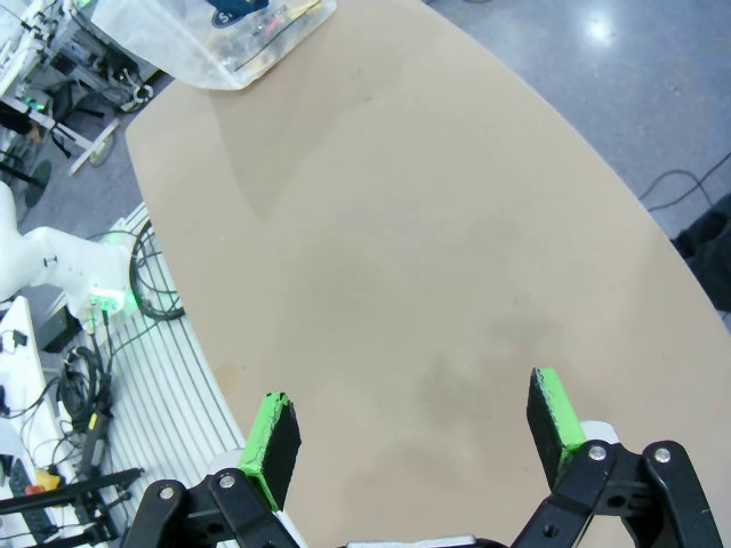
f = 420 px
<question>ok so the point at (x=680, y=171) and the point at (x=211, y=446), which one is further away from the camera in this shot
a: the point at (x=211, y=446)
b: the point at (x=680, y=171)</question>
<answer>b</answer>
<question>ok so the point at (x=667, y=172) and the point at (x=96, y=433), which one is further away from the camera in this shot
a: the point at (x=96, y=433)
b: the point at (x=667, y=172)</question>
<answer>b</answer>
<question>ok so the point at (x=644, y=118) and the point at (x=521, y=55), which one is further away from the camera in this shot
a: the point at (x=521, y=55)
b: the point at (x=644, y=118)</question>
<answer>a</answer>
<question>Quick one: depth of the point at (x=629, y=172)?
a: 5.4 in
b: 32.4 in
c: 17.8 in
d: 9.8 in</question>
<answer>b</answer>
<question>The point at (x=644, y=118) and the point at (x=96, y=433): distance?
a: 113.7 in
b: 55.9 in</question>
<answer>b</answer>
